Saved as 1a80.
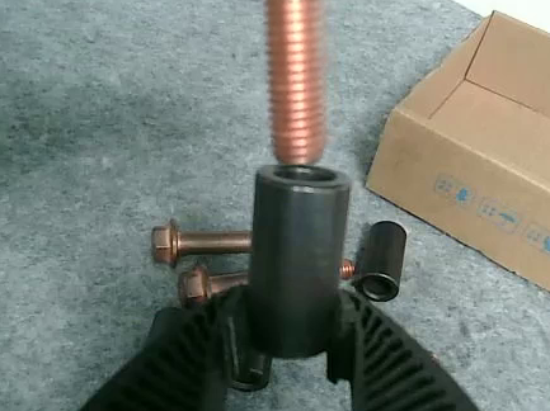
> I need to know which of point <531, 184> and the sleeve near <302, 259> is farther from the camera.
point <531, 184>
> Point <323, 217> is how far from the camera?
approximately 10.3 centimetres
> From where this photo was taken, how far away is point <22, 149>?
approximately 27.8 centimetres
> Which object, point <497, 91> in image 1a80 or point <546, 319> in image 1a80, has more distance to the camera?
point <497, 91> in image 1a80
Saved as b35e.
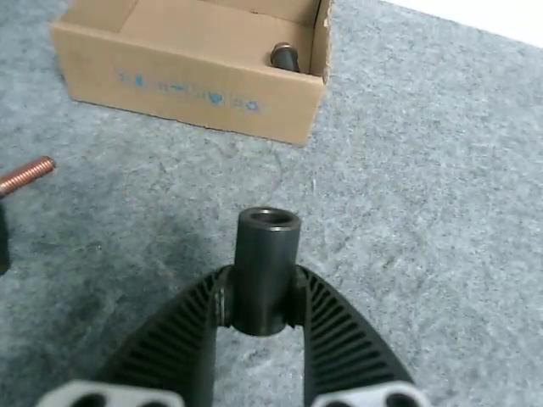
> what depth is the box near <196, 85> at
approximately 21.9 centimetres
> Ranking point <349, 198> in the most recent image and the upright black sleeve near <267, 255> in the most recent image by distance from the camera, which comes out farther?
point <349, 198> in the most recent image
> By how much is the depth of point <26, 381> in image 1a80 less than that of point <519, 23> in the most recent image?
16.9 centimetres
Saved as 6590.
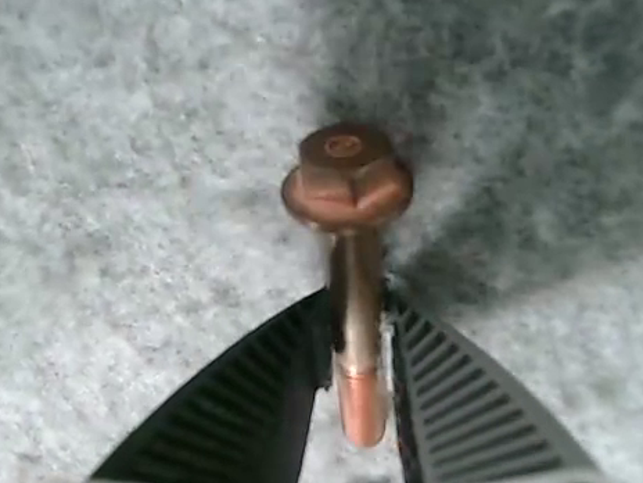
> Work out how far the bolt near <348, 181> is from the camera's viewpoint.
approximately 8.9 centimetres
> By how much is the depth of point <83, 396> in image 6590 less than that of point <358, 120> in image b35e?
10.5 centimetres
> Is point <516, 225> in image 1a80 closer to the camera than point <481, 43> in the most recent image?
no
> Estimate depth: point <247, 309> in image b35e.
approximately 11.9 centimetres
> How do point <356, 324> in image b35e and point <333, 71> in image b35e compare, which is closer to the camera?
point <356, 324> in image b35e
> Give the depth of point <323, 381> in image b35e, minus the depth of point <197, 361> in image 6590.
-6.4 centimetres
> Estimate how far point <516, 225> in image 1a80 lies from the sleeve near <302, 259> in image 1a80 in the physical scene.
approximately 16.7 centimetres
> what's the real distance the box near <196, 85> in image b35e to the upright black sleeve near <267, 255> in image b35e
approximately 14.1 centimetres
